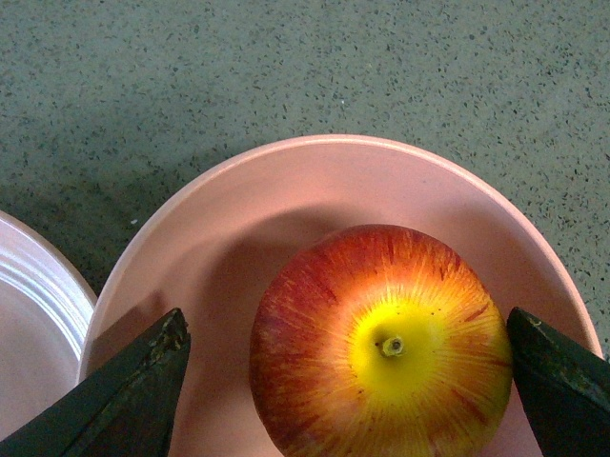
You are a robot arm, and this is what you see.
**Which is further off, the spot at pixel (x=525, y=198) or the spot at pixel (x=484, y=373)?**
the spot at pixel (x=525, y=198)

**How far away from the viewer does the spot at pixel (x=312, y=364) sit?**
approx. 3.3 in

**whats closer to the camera the spot at pixel (x=168, y=32) or the spot at pixel (x=71, y=257)**
the spot at pixel (x=71, y=257)

**Work out how much farther the spot at pixel (x=86, y=133) lies from the camera than the spot at pixel (x=422, y=439) does.**
approx. 3.6 in

**Give the 3D distance separating the spot at pixel (x=312, y=364) and the spot at pixel (x=422, y=439).**
approx. 1.1 in

